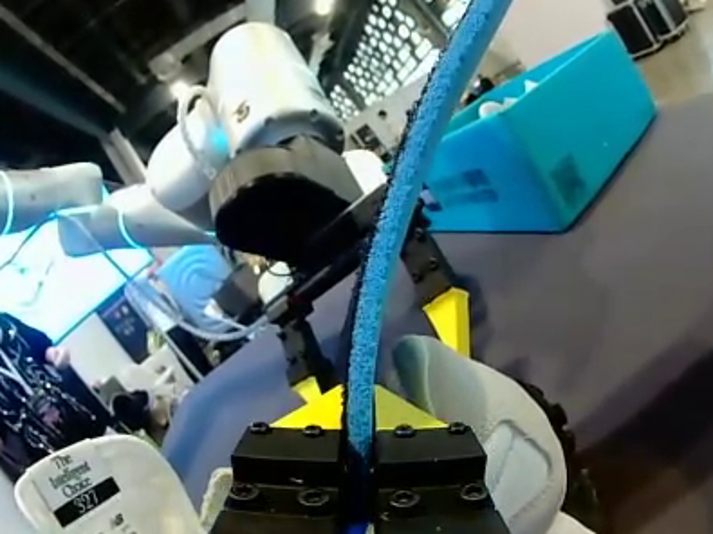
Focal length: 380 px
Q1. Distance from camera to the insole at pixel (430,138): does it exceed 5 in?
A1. no

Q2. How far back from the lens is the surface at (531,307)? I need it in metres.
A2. about 0.294 m

